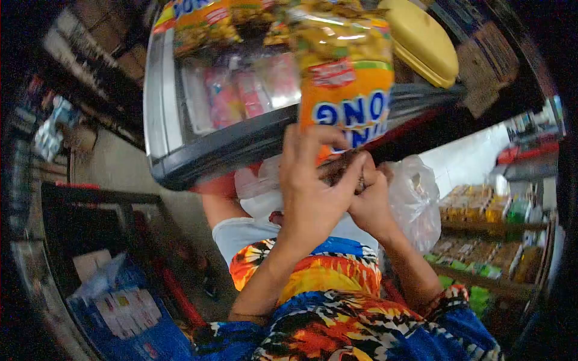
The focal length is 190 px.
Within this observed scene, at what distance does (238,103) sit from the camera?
1.111 ft

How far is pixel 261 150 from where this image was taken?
0.19 metres

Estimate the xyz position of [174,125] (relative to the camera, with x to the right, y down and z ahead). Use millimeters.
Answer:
(-147, -74, 196)

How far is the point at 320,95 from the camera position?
5.02 inches

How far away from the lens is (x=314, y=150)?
145mm

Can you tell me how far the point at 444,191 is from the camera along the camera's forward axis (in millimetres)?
1207

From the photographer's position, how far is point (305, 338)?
5.95 inches

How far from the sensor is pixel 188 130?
21.7 centimetres

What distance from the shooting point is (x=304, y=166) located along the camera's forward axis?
0.15m

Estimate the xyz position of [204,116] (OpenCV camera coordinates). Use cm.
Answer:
(-14.6, -11.4, 28.1)

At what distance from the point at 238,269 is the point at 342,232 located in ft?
0.90

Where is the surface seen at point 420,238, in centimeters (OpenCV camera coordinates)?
(40.7, 17.0, 44.6)

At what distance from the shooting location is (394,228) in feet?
0.71

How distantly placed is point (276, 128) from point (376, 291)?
0.41 m
